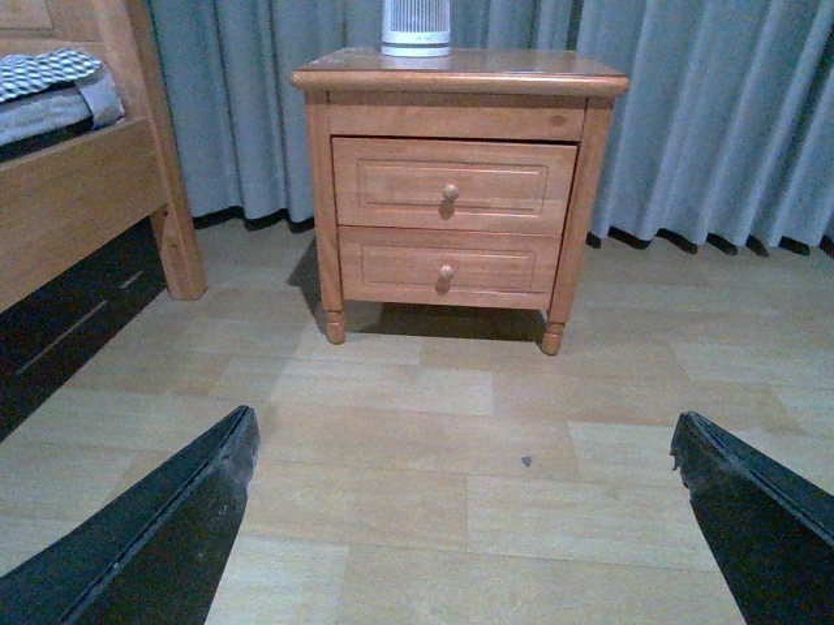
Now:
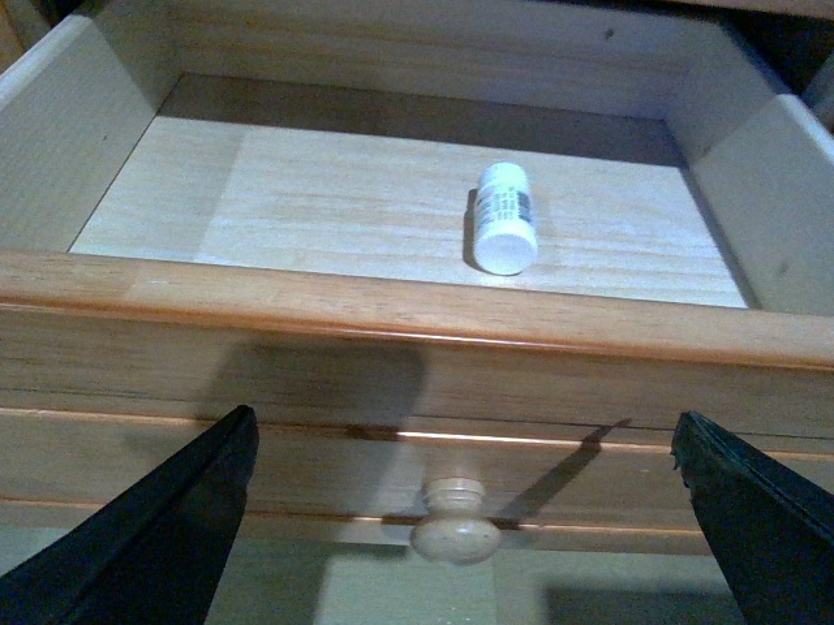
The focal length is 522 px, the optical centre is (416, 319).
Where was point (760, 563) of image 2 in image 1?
on the gripper
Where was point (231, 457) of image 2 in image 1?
on the gripper
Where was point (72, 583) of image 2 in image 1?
on the gripper
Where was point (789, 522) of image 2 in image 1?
on the gripper
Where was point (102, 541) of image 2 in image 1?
on the gripper
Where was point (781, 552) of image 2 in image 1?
on the gripper
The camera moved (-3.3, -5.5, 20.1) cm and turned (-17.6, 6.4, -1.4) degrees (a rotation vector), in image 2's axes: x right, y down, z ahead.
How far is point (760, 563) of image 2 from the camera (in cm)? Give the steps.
Same point in image 1: it moves with the camera, so can't triangulate
Estimated depth ~ 8.0 cm
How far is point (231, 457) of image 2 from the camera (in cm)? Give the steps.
Same point in image 1: it moves with the camera, so can't triangulate
Estimated depth ~ 8.8 cm
